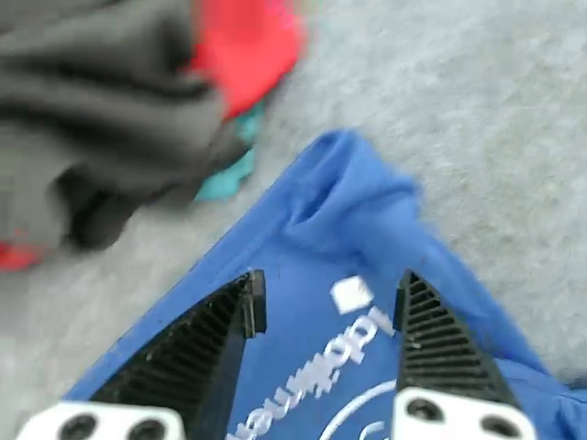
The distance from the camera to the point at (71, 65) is 4.2 inches.
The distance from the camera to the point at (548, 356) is 9.2 inches.
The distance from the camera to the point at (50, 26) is 4.1 inches.
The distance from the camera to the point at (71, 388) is 8.0 inches.
